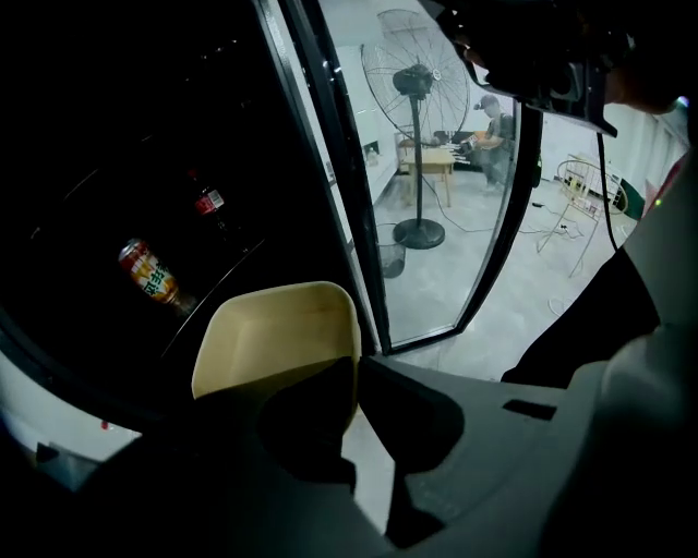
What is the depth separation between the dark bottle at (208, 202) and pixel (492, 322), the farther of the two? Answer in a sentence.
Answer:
Seen from the camera, pixel (492, 322) lies further off than the dark bottle at (208, 202) by about 47.2 centimetres.
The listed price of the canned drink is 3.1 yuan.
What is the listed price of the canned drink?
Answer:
3.1 yuan
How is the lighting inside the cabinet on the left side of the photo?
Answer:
Very dark
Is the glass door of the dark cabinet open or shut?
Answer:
The glass door is open.
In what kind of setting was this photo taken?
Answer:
An indoor room
